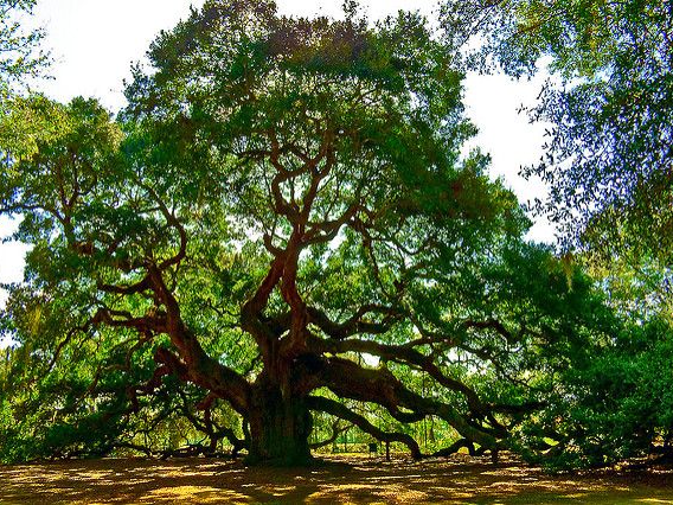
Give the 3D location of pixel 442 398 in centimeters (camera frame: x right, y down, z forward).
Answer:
(258, 357, 1306)

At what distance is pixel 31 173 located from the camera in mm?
9503

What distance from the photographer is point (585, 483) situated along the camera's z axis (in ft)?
23.7

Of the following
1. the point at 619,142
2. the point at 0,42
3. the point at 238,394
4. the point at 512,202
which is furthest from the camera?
the point at 238,394

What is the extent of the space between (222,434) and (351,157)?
991cm

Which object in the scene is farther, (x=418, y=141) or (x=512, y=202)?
(x=512, y=202)

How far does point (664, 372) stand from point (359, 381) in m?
5.91

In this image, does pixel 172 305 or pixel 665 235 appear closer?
pixel 665 235

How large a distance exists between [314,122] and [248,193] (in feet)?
8.78

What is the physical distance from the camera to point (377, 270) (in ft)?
35.0

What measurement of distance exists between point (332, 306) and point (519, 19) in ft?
22.7

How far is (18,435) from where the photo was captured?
1352cm

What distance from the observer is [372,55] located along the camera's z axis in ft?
25.8

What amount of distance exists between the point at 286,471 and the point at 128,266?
192 inches

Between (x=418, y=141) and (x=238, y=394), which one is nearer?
(x=418, y=141)

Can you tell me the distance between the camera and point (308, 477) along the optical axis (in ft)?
29.5

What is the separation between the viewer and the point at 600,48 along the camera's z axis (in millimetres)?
6523

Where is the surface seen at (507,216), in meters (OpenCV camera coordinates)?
(3.08, -0.65, 9.68)

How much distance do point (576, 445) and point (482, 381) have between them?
13.7 ft

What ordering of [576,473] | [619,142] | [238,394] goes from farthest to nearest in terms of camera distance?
1. [238,394]
2. [576,473]
3. [619,142]

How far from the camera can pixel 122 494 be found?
694cm

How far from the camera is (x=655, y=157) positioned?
5.48m

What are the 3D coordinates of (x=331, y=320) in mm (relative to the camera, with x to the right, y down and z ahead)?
(-123, 1520, 11891)
